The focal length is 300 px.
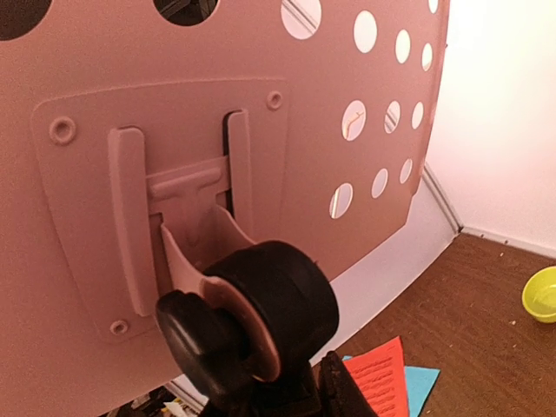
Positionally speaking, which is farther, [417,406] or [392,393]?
[392,393]

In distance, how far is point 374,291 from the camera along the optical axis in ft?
2.661

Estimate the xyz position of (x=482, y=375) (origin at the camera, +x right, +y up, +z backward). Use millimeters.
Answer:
(365, -308, -388)

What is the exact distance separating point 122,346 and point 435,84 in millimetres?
244

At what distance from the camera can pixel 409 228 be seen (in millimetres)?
822

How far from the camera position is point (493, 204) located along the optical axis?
61.0 cm

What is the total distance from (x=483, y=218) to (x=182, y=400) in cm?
106.6

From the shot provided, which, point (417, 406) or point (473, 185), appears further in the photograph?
point (473, 185)

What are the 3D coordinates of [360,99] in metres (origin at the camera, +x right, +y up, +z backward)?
(0.038, 0.052, -0.134)

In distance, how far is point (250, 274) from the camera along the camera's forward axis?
0.213 feet

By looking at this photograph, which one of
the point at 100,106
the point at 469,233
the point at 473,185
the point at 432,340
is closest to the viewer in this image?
the point at 100,106

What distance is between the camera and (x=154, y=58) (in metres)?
0.067

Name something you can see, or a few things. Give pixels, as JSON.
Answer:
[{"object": "round black knob", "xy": [269, 304]}]

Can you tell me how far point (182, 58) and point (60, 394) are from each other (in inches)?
4.95

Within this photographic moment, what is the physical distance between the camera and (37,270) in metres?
0.063

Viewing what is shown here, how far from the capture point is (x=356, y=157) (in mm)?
148

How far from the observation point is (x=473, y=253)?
0.672 m

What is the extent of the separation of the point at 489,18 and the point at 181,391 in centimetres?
118.6
